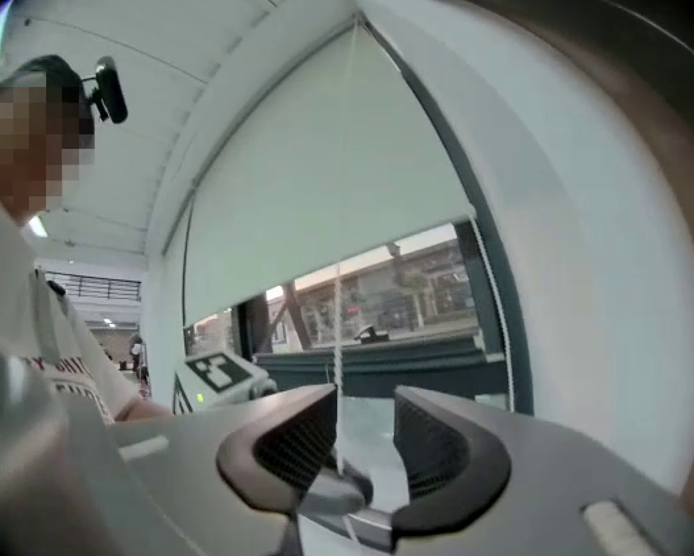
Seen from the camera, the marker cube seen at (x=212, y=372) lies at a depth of 159 millimeters.
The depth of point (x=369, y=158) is 428 millimeters.
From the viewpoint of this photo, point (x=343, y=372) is 474 millimeters away.
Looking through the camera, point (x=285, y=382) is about 605 millimeters away.
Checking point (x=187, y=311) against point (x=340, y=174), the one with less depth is point (x=340, y=174).
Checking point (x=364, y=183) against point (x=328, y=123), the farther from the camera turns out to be point (x=328, y=123).
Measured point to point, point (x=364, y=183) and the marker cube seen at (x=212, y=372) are 435 millimeters apart.
